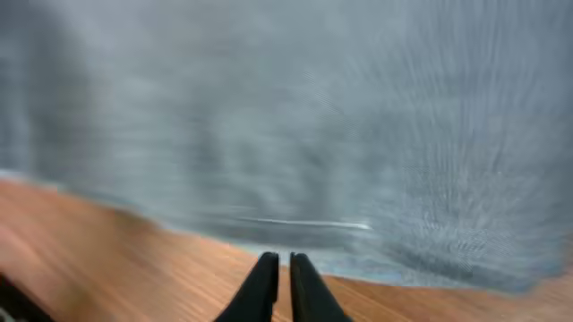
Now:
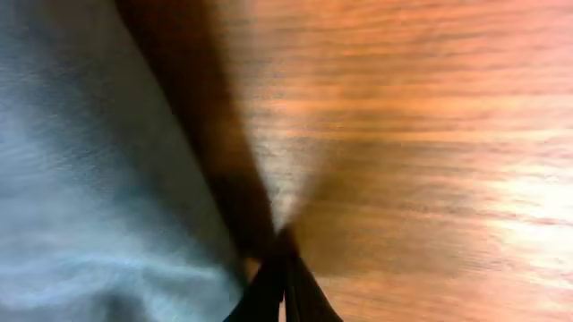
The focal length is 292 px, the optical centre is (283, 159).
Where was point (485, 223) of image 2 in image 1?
out of view
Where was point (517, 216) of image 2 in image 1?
out of view
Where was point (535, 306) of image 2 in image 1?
out of view
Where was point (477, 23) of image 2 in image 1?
out of view
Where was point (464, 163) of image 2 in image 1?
out of view
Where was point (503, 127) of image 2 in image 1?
out of view
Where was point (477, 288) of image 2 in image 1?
out of view
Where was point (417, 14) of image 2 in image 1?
out of view
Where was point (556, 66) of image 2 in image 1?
out of view
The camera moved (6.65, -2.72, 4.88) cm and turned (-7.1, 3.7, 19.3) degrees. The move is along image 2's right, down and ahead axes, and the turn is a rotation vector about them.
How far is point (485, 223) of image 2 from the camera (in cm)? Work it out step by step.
Same point in image 1: out of view, so can't triangulate
Depth by eye ≈ 7.2 cm
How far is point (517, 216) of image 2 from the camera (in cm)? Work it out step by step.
Same point in image 1: out of view, so can't triangulate
Depth by eye ≈ 7.0 cm
